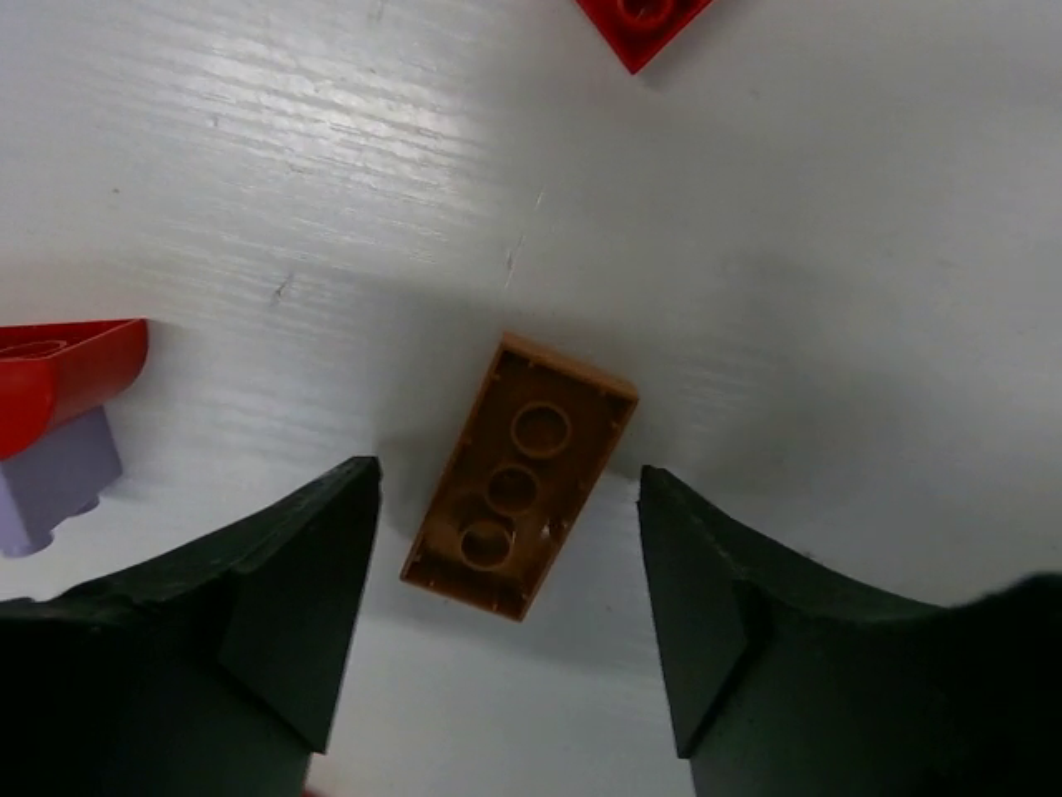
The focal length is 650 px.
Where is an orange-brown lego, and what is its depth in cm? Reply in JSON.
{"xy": [548, 419], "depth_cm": 14.3}
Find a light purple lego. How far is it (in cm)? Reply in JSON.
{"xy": [53, 480], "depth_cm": 13.5}
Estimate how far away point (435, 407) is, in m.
0.151
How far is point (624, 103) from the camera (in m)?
0.128
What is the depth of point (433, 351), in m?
0.146
